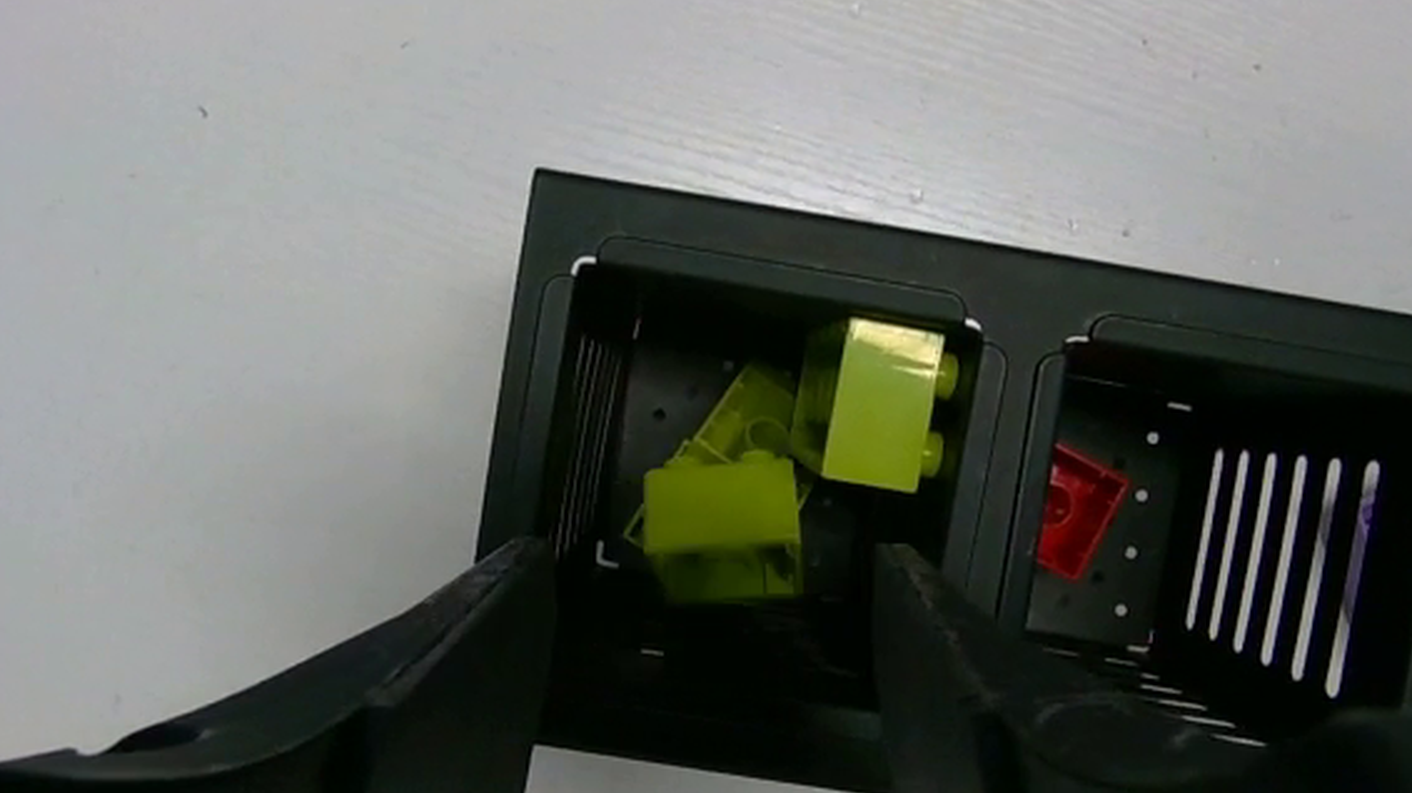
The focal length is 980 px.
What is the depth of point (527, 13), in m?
0.307
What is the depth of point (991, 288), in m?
0.182
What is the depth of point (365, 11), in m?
0.306
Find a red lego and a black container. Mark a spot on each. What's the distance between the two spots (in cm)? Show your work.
Red lego: pixel (1078, 512), depth ≈ 27.6 cm
Black container: pixel (789, 225), depth ≈ 18.1 cm
Difference across the image ≈ 10.4 cm
Depth difference = 27.6 - 18.1 = 9.5 cm
Distance = sqrt(difference across the image^2 + depth difference^2) = sqrt(10.4^2 + 9.5^2) = 14.1 cm
